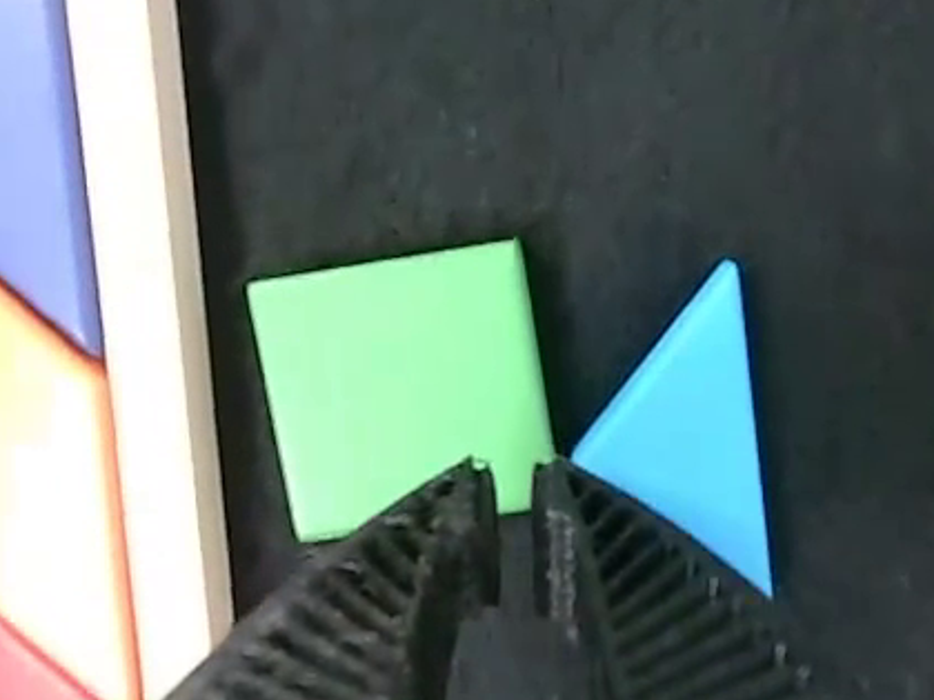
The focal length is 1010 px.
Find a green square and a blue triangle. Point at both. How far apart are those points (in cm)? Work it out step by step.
Green square: at (399, 363), depth ≈ 13.4 cm
Blue triangle: at (670, 441), depth ≈ 13.5 cm
Gap in the image plane ≈ 3.8 cm
Depth gap = 13.5 - 13.4 = 0.1 cm
Total distance = sqrt(gap in the image plane^2 + depth gap^2) = sqrt(3.8^2 + 0.1^2) = 3.8 cm
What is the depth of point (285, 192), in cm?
14.0
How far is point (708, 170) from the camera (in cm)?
13.8
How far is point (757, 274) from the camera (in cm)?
14.0
